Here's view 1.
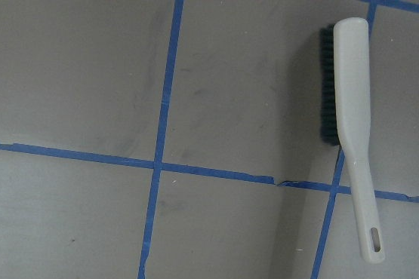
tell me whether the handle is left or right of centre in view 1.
Right
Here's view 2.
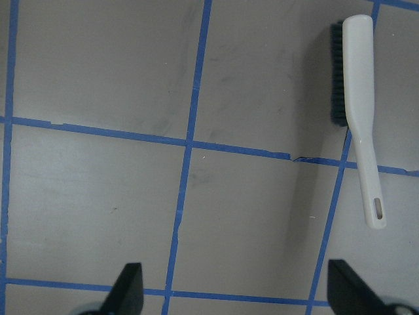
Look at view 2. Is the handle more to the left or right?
Right
